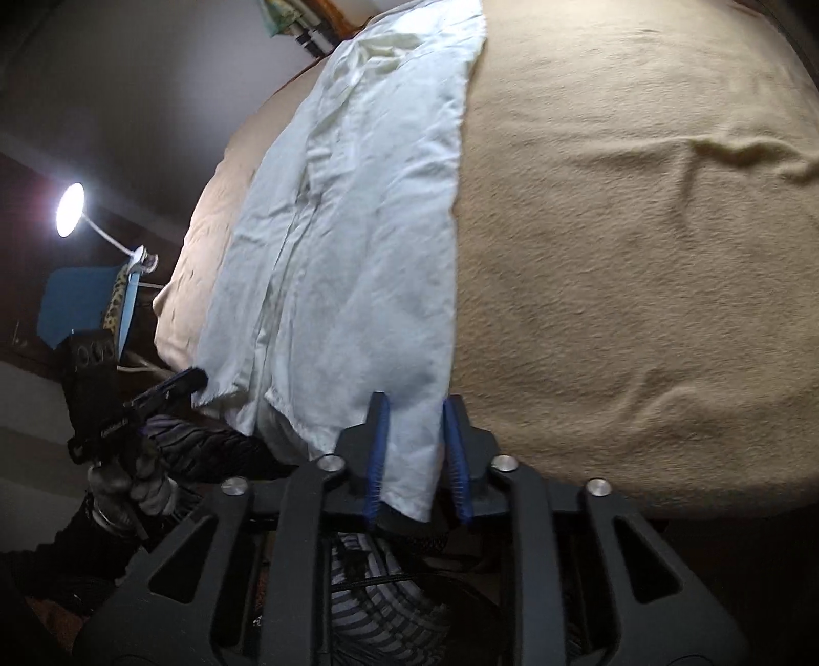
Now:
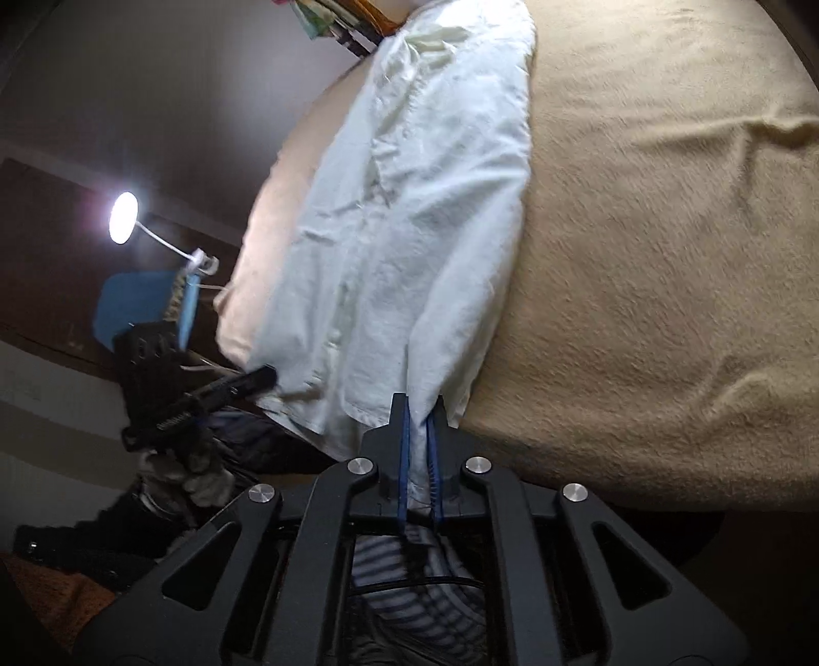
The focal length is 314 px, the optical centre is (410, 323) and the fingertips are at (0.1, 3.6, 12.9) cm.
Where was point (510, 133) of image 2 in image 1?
[440, 142]
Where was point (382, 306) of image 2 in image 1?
[303, 313]
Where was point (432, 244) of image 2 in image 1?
[353, 250]
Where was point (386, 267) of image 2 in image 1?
[308, 275]
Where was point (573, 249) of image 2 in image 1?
[493, 260]
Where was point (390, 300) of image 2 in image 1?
[311, 308]
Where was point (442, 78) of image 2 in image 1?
[384, 83]
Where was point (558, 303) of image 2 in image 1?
[473, 313]
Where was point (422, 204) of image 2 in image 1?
[347, 210]
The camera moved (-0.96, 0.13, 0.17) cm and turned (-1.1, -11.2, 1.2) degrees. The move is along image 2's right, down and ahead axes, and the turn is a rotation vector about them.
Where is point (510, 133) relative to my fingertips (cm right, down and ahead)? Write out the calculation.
Match in image 1: (440, 142)
Lens distortion: too large to triangulate
Depth ≈ 14.1 cm
Right of the camera ≈ 5.4 cm
Down from the camera ≈ -10.3 cm
From the fingertips = (right, down, depth) - fingertips = (5.4, -10.3, 14.1) - (0.1, 3.6, 12.9) = (5.3, -13.9, 1.2) cm
Between the fingers? no
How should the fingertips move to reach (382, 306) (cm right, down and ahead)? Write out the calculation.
Match in image 1: (303, 313)
Lens distortion: too large to triangulate
Depth ≈ 15.9 cm
Right of the camera = (x - centre x) × depth / focal length = (382 - 410) × 15.9 / 314 = -1.4 cm
Down from the camera = (y - centre y) × depth / focal length = (306 - 323) × 15.9 / 314 = -0.9 cm
From the fingertips = (right, down, depth) - fingertips = (-1.4, -0.9, 15.9) - (0.1, 3.6, 12.9) = (-1.5, -4.5, 3.0) cm
Between the fingers? no
